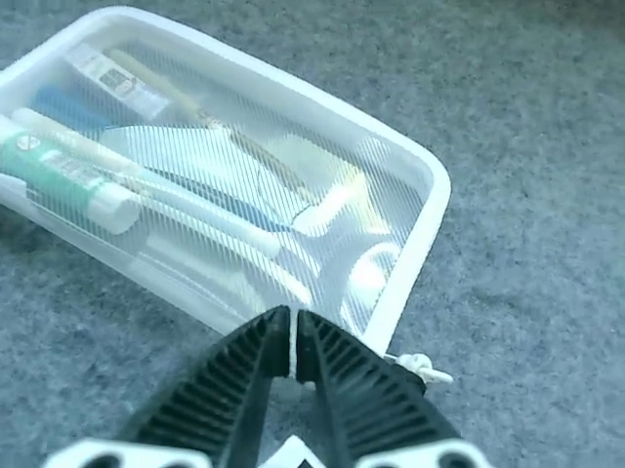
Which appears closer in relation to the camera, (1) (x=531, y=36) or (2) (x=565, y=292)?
(2) (x=565, y=292)

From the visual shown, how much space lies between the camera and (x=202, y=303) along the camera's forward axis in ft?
0.610

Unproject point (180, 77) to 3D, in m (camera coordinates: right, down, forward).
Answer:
(-0.078, -0.085, 0.240)

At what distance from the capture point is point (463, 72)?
0.270 meters

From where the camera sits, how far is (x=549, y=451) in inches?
6.97

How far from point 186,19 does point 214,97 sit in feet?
0.209

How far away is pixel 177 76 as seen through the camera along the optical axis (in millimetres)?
239

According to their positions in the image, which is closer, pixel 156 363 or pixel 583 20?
pixel 156 363

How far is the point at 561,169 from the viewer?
24.5 cm

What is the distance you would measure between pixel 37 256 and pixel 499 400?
204mm

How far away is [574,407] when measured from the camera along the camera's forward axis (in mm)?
186

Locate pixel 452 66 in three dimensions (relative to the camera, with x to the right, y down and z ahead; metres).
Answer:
(0.079, -0.103, 0.271)

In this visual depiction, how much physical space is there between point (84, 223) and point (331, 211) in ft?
0.356

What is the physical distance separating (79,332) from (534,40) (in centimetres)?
31.2

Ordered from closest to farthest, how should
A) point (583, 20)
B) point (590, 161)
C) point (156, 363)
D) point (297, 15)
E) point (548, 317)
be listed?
point (156, 363) → point (548, 317) → point (590, 161) → point (297, 15) → point (583, 20)

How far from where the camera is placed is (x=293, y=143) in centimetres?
22.8

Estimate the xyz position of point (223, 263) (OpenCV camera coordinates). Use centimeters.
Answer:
(-4.5, 1.3, 19.5)

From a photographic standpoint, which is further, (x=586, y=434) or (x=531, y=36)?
(x=531, y=36)

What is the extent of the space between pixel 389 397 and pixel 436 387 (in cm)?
10.3

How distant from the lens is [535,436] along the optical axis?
179mm

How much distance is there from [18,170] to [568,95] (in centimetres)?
29.8

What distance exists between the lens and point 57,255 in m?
0.190

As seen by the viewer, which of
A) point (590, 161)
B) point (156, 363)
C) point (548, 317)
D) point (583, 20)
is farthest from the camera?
point (583, 20)
